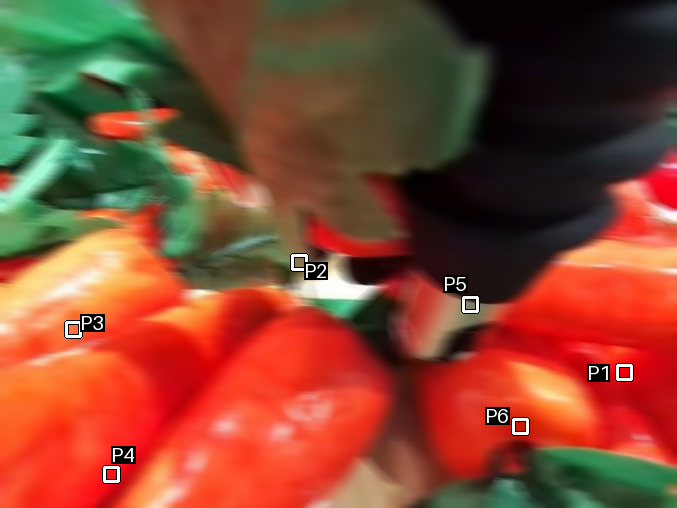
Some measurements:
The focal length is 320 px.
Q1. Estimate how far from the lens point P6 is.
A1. 7.6 centimeters.

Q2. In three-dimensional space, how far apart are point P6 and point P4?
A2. 9.7 centimeters.

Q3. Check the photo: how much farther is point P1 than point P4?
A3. 3.6 centimeters.

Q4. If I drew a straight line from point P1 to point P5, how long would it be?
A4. 9.6 centimeters.

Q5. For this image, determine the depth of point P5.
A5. 6.2 centimeters.

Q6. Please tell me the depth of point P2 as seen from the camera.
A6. 10.6 centimeters.

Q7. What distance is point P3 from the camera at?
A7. 6.4 centimeters.

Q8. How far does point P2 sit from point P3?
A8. 5.8 centimeters.

